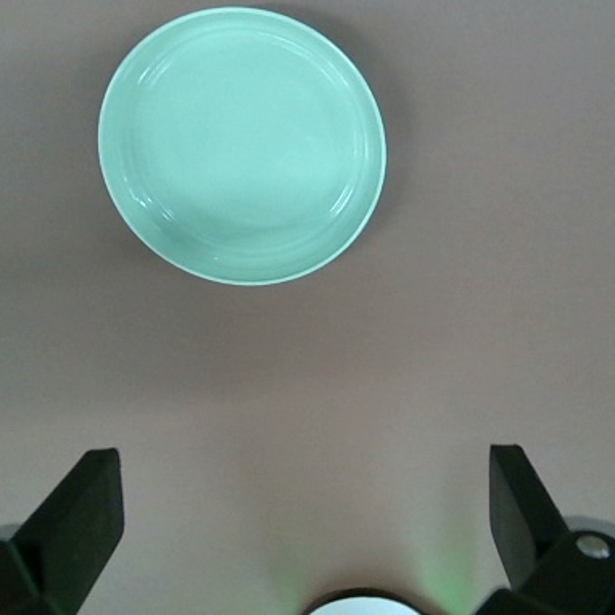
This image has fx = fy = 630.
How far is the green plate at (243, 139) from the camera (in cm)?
43.3
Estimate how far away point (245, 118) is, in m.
0.440
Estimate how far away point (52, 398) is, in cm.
53.9
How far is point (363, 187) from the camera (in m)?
0.449
